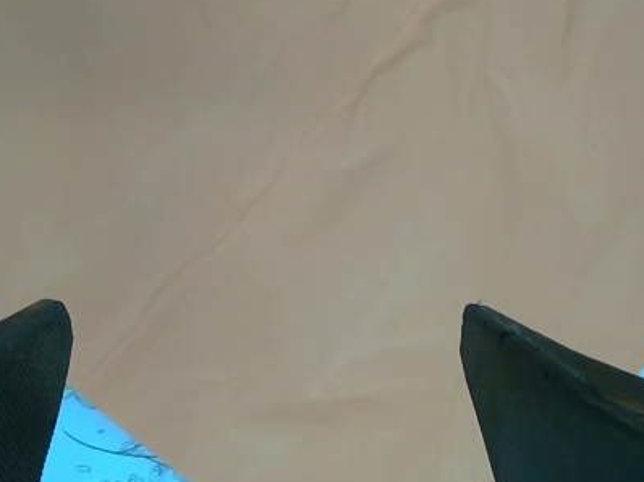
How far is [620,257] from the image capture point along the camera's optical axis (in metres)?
0.445

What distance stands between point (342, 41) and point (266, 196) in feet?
0.325

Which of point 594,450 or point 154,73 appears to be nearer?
point 594,450

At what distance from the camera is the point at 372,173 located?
36.7 centimetres

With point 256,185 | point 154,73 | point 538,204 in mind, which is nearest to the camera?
point 154,73

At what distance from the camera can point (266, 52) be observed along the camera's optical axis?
0.339 metres

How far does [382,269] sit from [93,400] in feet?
0.569

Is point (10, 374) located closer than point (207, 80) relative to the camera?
Yes

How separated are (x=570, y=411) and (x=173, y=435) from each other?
261 mm

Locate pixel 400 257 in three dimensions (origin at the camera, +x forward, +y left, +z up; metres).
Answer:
(0.375, -0.045, -0.010)

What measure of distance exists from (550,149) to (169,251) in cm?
25.3

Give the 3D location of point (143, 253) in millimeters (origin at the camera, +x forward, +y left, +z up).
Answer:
(314, 91, -6)

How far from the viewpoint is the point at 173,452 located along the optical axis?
12.65 inches

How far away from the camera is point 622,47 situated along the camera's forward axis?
0.444 metres

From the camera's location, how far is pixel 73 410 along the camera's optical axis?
0.985ft

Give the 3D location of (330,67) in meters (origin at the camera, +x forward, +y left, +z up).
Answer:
(0.355, -0.004, 0.097)

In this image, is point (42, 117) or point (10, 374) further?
point (42, 117)

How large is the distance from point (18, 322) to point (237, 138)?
22.4 cm

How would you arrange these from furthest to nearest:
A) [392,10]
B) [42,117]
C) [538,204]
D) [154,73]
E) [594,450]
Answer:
[538,204]
[392,10]
[154,73]
[42,117]
[594,450]

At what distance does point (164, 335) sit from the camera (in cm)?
31.8

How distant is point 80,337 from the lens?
0.301 metres

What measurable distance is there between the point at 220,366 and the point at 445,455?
0.154 metres

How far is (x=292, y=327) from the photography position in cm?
34.8
